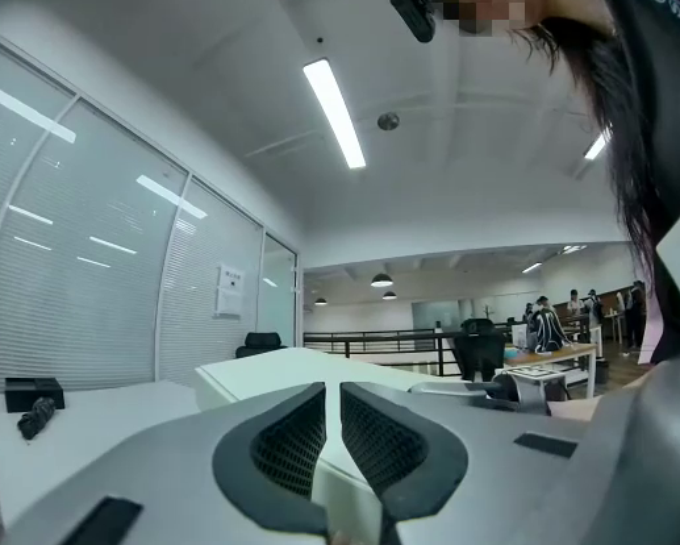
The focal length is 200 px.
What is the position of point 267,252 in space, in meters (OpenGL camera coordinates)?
(-0.871, 0.255, -2.311)

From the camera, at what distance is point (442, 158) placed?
257.1cm

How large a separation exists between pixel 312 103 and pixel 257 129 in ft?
2.406

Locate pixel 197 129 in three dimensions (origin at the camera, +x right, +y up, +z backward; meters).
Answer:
(-1.234, 1.305, -1.333)

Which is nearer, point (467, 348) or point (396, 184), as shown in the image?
point (467, 348)

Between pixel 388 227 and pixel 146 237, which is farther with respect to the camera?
pixel 388 227

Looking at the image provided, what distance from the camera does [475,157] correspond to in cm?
248.5

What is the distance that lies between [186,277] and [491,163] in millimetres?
4129

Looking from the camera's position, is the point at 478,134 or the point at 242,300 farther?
the point at 478,134

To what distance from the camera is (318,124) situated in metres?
2.036

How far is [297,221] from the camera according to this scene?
3.067m

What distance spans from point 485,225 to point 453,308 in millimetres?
2984

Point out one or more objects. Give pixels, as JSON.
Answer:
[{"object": "board", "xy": [290, 370]}]

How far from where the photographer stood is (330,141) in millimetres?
2369

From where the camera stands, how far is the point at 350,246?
2.944 metres

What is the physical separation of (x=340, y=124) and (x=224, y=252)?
1511 millimetres

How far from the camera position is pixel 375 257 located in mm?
2790

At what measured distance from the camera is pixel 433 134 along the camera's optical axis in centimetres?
221.9
